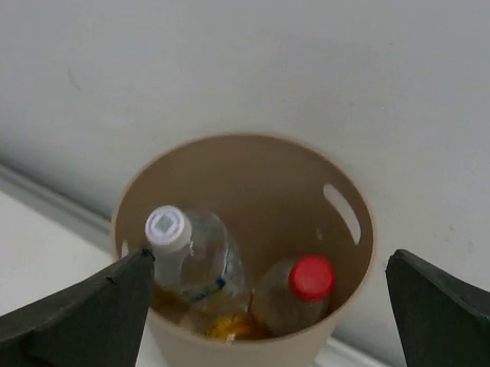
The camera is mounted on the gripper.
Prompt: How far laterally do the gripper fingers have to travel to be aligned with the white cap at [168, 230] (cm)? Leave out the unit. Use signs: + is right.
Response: -7.4

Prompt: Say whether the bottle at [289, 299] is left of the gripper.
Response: no

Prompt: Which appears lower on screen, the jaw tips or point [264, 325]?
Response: point [264, 325]

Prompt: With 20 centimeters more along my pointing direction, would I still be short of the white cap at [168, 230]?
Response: no

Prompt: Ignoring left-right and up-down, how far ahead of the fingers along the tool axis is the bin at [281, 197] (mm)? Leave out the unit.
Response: 179

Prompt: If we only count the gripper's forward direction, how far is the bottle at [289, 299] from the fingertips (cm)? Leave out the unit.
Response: 6.7

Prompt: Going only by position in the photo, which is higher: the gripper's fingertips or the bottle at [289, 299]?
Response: the gripper's fingertips

